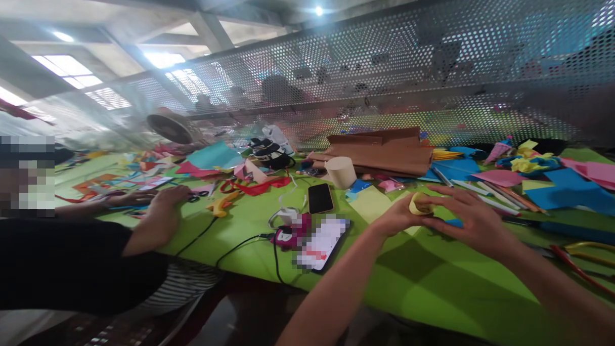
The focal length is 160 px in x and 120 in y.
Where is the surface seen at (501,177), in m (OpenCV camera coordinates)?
(0.534, 0.016, 0.318)

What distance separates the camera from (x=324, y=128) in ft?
3.560

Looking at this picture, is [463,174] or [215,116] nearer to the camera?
[463,174]

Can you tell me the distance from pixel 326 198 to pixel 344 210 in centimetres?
8.0

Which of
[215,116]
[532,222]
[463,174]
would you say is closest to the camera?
[532,222]

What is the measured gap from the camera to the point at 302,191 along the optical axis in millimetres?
586

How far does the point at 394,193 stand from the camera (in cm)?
41.5

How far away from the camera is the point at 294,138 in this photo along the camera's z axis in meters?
0.934

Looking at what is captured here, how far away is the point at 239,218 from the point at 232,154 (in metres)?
0.601

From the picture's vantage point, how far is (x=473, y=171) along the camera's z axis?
1.228 ft

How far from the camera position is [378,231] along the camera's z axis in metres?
0.265

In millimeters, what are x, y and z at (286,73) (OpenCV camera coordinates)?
(-377, -2574, 3395)

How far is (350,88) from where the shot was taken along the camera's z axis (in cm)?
551.3

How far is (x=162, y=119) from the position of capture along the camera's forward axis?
2.985 ft

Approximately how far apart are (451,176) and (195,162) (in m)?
1.108

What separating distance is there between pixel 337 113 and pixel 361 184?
4.112 feet

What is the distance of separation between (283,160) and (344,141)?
30.0 centimetres

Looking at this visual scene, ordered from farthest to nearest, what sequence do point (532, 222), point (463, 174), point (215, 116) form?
point (215, 116) → point (463, 174) → point (532, 222)

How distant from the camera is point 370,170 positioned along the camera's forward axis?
0.506 metres

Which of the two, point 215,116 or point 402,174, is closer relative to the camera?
point 402,174

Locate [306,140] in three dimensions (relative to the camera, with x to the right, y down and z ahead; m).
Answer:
(0.004, -0.246, 0.952)

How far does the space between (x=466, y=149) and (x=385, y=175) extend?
1.101ft

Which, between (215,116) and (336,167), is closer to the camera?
(336,167)
